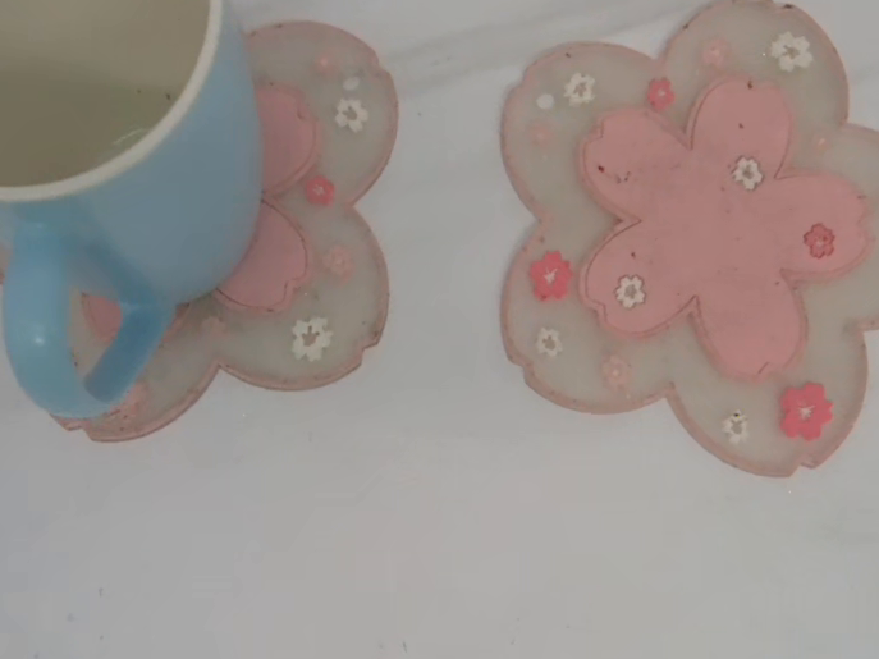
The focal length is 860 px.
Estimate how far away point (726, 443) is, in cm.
27.5
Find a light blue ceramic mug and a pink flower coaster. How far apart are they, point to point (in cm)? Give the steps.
Light blue ceramic mug: pixel (41, 40), depth ≈ 23.4 cm
Pink flower coaster: pixel (740, 232), depth ≈ 28.6 cm
Offset across the image ≈ 21.2 cm
Depth offset = 28.6 - 23.4 = 5.2 cm
Straight-line distance = √(offset across the image² + depth offset²) = √(21.2² + 5.2²) = 21.8 cm
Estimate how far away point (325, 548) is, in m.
0.27
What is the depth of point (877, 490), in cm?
27.3
